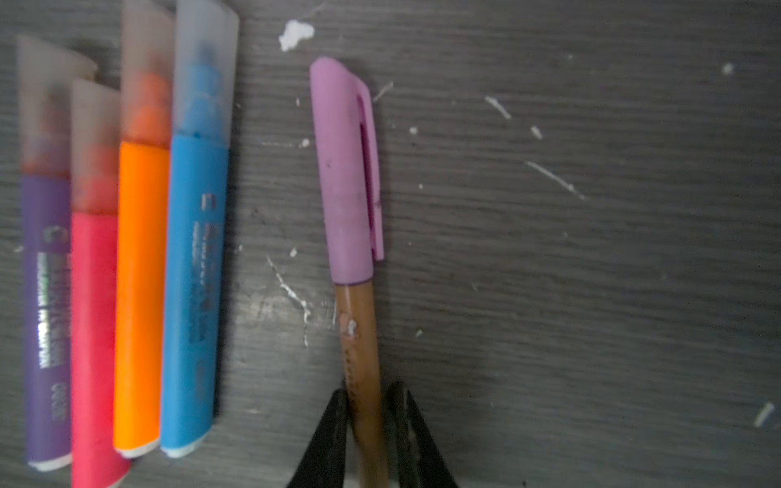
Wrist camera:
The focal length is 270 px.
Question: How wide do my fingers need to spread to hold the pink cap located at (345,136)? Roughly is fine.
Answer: About 2 centimetres

